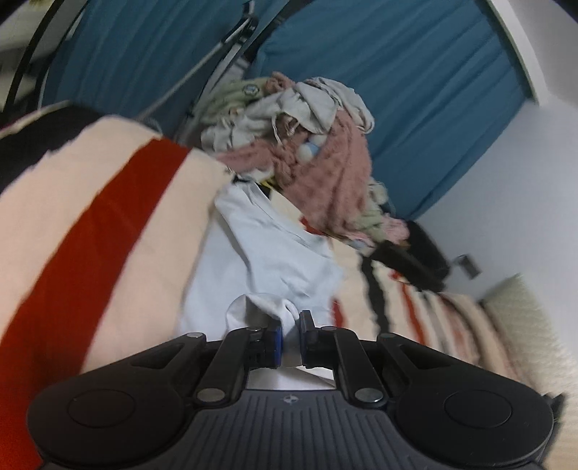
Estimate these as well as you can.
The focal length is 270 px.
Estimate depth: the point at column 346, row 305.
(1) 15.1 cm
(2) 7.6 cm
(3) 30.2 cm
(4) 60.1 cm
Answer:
4
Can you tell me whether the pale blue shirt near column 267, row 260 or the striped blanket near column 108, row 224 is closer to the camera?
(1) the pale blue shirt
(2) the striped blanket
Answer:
2
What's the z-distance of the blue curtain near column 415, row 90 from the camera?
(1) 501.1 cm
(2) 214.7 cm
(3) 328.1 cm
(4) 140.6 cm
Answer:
4
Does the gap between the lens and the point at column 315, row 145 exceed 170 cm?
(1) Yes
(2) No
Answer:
2
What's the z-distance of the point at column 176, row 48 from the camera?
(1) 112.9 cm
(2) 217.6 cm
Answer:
1
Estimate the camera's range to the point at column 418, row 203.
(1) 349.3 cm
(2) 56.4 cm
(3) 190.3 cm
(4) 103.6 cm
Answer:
3
